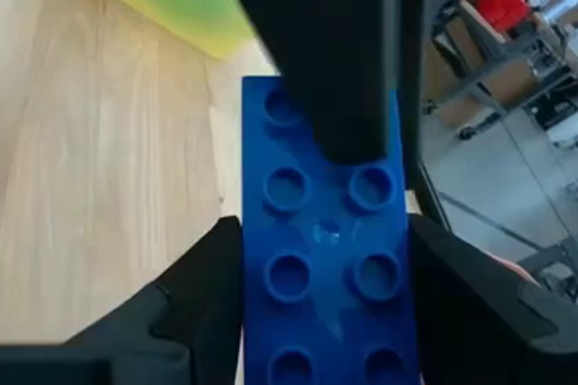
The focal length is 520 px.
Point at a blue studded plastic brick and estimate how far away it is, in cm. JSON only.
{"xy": [331, 353], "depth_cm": 8.7}
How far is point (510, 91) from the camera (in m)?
3.62
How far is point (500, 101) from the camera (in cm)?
367.7
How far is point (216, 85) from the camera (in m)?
0.44
